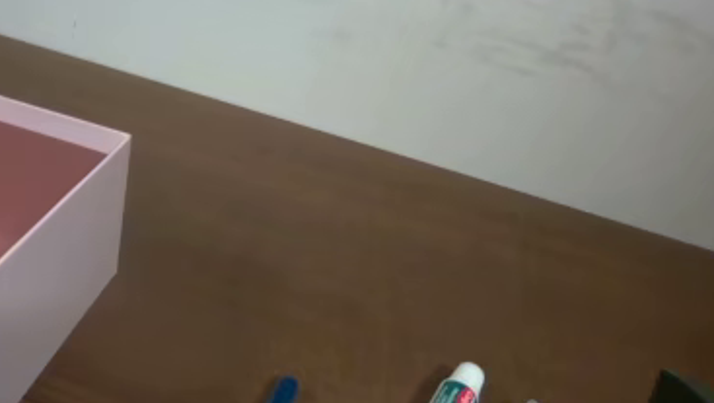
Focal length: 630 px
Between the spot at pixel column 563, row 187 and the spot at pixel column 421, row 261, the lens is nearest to the spot at pixel column 421, row 261.
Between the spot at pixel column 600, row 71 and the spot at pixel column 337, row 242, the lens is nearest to the spot at pixel column 337, row 242.
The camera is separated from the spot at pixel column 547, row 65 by 579 mm.
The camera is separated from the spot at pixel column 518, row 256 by 528 mm.
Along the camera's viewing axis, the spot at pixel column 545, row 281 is 506 mm out.
